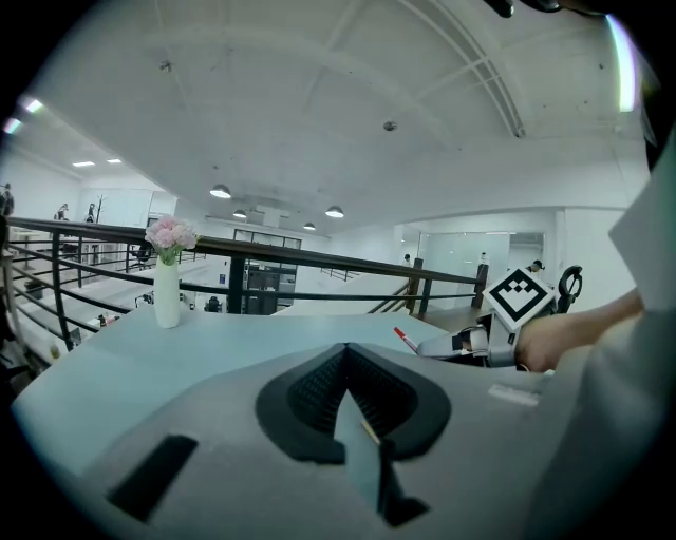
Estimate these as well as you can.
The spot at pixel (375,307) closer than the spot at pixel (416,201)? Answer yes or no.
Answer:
yes
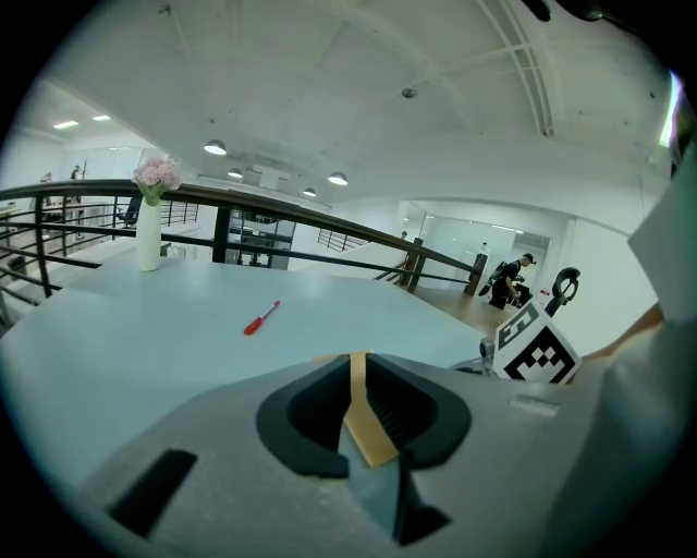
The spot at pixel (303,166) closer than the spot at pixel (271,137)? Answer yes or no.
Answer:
no
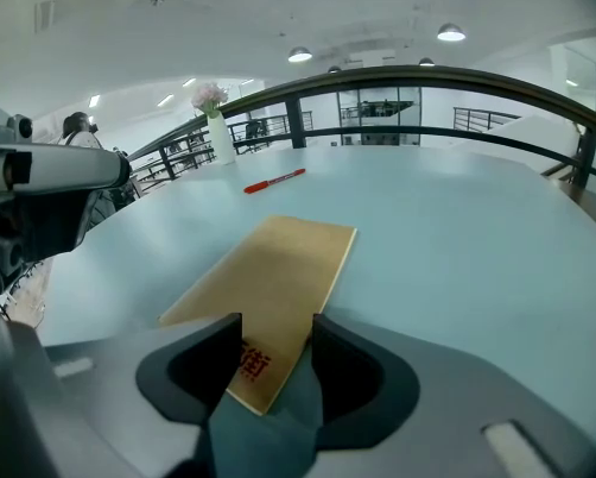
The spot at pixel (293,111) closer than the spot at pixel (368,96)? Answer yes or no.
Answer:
yes
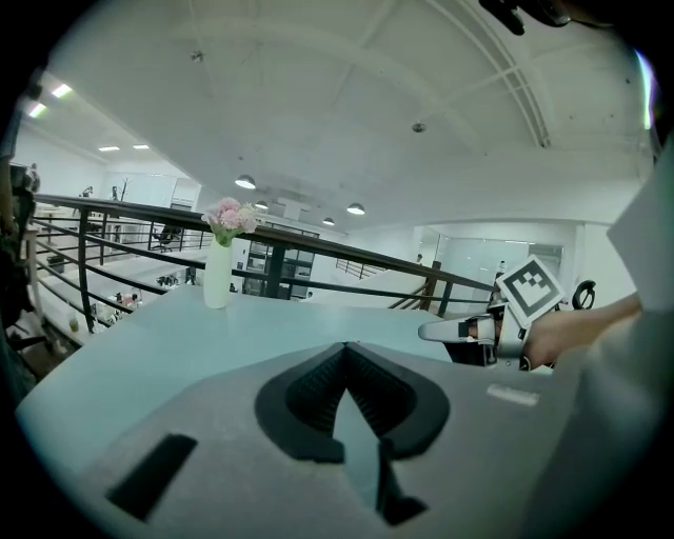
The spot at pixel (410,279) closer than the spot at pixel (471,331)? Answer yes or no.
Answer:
no
